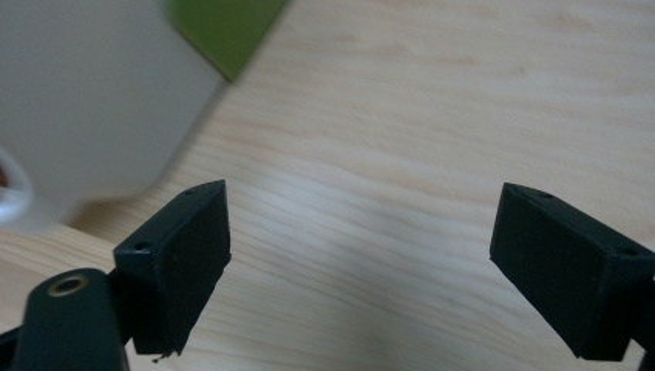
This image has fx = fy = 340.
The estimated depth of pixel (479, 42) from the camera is 0.238 m.
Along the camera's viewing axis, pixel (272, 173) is 0.186 m out.
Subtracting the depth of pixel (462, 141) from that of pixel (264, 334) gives -0.049 m.
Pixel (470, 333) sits 0.143 m from the camera.
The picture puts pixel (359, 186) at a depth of 0.181 m.
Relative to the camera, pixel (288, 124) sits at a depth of 0.204 m.
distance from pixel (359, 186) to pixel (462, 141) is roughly 0.068 m
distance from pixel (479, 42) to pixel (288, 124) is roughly 0.151 m
